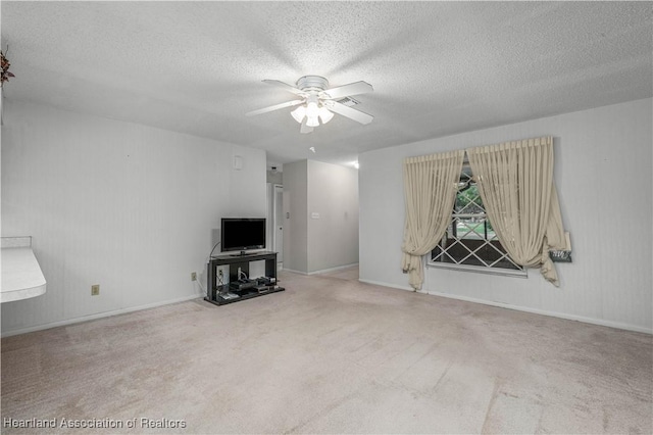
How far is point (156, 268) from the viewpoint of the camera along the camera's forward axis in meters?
3.95

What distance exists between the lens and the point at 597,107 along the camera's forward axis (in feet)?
10.8

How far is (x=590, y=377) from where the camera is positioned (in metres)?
2.16

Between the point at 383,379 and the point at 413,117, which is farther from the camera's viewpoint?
the point at 413,117

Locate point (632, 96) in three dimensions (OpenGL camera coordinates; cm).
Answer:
(304, 120, -298)

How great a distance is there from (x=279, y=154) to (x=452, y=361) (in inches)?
173

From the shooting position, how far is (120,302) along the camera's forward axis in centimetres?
363

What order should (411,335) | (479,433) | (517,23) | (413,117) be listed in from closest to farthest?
(479,433)
(517,23)
(411,335)
(413,117)

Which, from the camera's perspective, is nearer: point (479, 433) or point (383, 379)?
point (479, 433)

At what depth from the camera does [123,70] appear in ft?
7.94

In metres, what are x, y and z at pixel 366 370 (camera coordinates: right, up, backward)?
(0.30, -1.14, -2.25)

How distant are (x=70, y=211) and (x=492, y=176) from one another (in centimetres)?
502

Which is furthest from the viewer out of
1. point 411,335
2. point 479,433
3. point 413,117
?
point 413,117

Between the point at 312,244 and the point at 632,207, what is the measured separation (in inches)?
183

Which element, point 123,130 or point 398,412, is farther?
point 123,130

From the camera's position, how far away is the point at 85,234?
339cm

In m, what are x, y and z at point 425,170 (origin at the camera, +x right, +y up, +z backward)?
(1.50, 0.71, -4.51)

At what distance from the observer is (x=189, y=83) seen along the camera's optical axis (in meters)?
2.65

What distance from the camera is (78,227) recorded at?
11.0ft

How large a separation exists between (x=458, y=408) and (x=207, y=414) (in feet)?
4.88

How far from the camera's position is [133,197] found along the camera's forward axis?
3.76m

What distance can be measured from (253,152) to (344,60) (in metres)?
3.14

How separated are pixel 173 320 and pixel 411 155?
3997 millimetres
